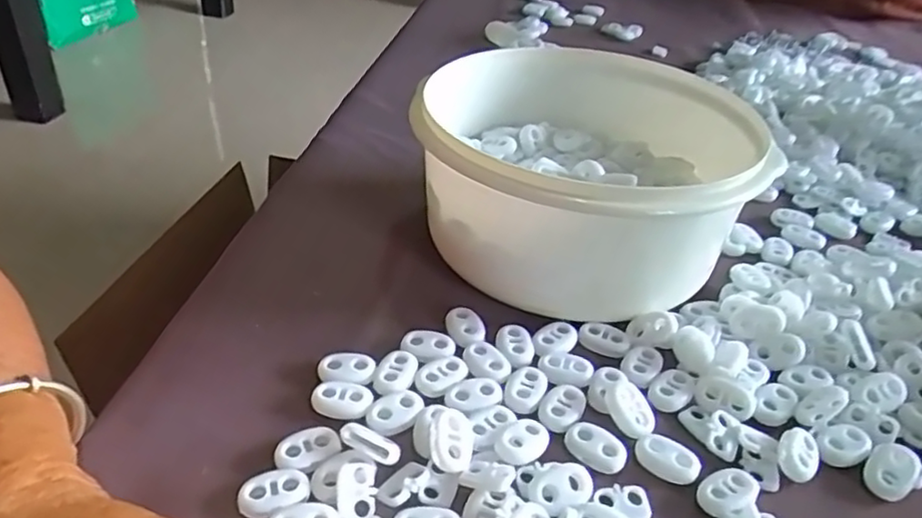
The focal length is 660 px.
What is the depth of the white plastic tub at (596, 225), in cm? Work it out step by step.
Endpoints: (424, 169), (786, 169)
Real size: about 17.7 cm
Size in the image = 786 - 424 = 362 px
Depth = focal length * real size / size in the image = 660 * 17.7 / 362 = 32.3 cm
